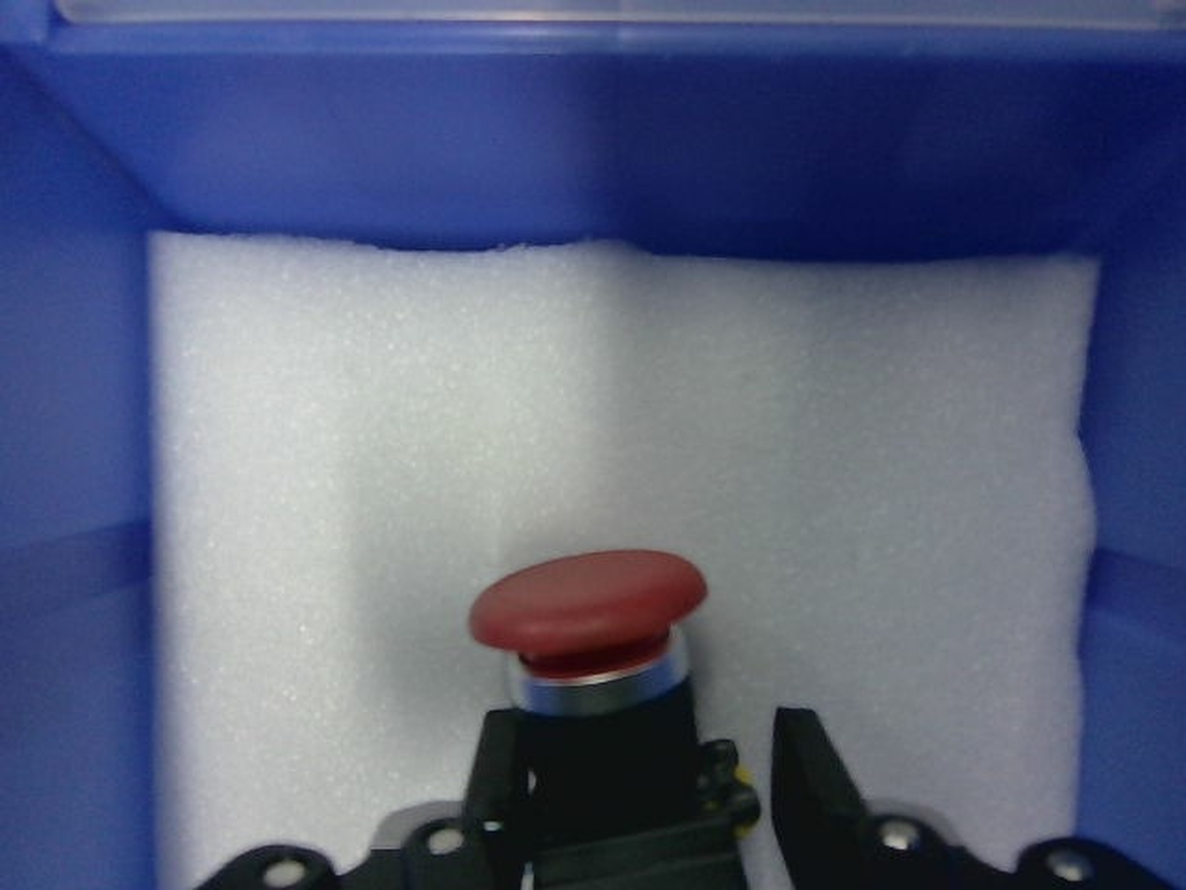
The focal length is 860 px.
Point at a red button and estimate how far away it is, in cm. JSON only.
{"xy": [590, 612], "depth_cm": 12.0}
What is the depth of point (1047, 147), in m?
0.131
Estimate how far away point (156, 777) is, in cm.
16.3
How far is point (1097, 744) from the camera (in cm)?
15.0
